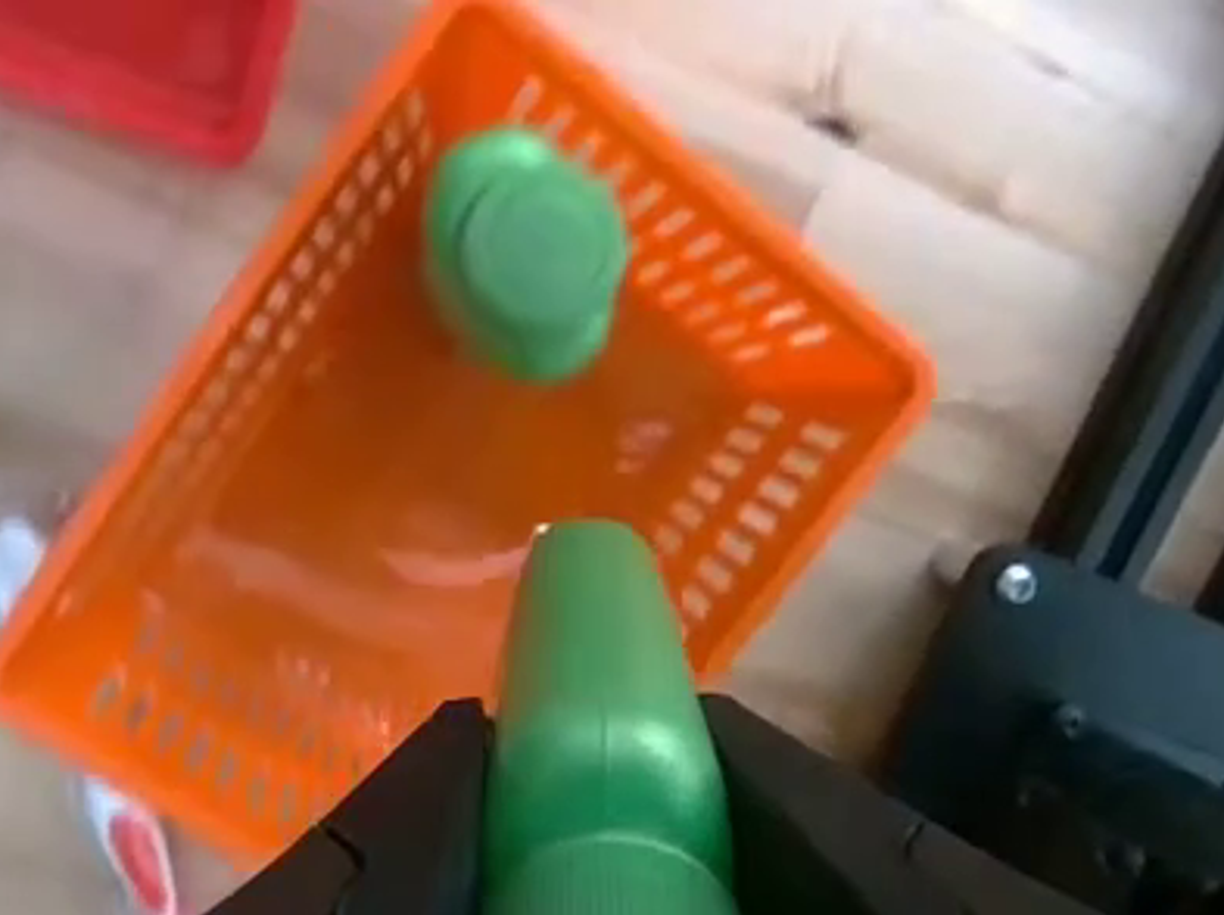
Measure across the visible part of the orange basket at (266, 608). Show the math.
True span ≈ 15.2 cm
Edges: (214, 842), (707, 169)
Apparent span = √((707 − 214)² + (842 − 169)²) = 834 px
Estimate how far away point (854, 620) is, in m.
0.259
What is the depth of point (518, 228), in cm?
13.4
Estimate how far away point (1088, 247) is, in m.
0.245
